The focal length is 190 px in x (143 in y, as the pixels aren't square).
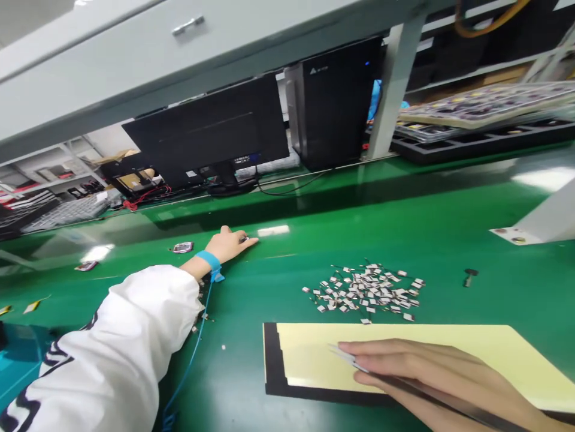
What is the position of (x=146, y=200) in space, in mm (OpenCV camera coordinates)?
(-572, -86, 647)

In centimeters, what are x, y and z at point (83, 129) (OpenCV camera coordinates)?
(-48.7, -28.3, 33.9)

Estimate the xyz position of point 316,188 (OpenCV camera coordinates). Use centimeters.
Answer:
(8.5, -11.8, 65.0)

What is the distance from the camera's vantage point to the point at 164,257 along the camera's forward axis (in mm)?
681

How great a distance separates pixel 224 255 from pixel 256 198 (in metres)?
0.483

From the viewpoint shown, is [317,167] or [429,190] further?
[429,190]

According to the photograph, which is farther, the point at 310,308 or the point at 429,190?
the point at 429,190

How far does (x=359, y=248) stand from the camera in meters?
0.378

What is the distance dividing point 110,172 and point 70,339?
27.88 inches

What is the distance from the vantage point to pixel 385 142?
0.642 meters

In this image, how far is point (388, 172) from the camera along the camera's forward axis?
2.295ft

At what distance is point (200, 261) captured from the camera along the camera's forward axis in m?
0.286

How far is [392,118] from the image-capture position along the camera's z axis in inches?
23.01

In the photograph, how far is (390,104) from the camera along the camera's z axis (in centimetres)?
55.4

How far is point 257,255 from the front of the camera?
1.239ft

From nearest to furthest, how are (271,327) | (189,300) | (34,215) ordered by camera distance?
(189,300) < (271,327) < (34,215)

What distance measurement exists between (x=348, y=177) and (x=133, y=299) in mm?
712

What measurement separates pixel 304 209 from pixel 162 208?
63.0 centimetres

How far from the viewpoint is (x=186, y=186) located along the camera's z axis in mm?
652

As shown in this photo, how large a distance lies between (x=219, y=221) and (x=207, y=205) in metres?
0.135

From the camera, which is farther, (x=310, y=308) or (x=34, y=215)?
(x=34, y=215)

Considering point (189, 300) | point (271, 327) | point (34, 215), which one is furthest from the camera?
point (34, 215)

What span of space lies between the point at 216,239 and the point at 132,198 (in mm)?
609
